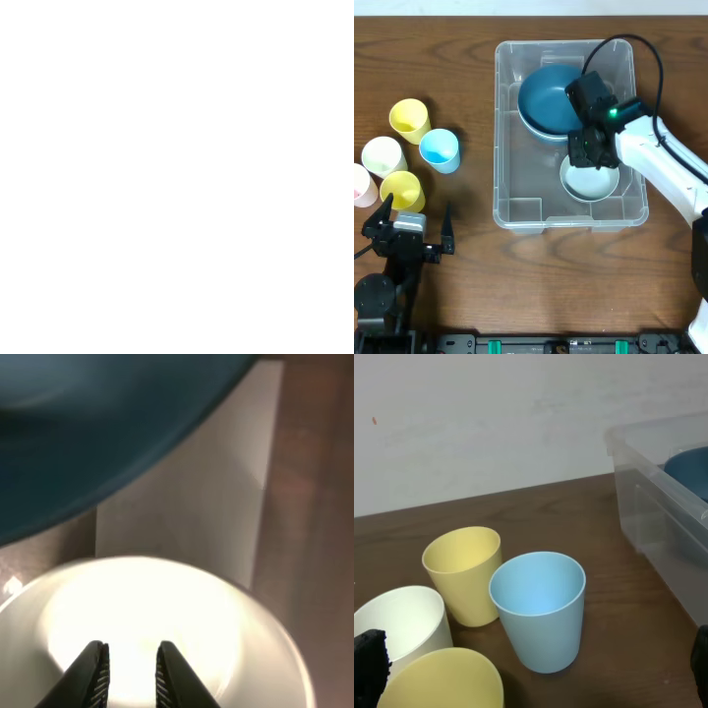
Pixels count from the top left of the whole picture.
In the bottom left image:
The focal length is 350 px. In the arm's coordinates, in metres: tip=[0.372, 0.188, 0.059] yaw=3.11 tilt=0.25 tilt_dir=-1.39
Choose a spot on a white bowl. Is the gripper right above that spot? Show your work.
White bowl: pixel (4, 662)
Where the gripper would land: (136, 595)
Offset right in the picture ≈ -0.055 m
Offset up in the picture ≈ -0.026 m
Picture right, in the arm's axes = (cos(yaw), sin(yaw)) = (cos(3.11), sin(3.11)) = (-1.000, 0.032)
Picture up, in the arm's axes = (-sin(yaw), cos(yaw)) = (-0.032, -1.000)
Move = offset right * picture right + offset up * picture up = -0.055 * (-1.000, 0.032) + (-0.026) * (-0.032, -1.000) = (0.056, 0.024) m
Target = tip + move = (0.372, 0.188) + (0.056, 0.024) = (0.428, 0.212) m
Length of the move = sqrt(0.056^2 + 0.024^2) = 0.061 m
Lined up (within 0.02 m)? 0.061 >= 0.02, so no
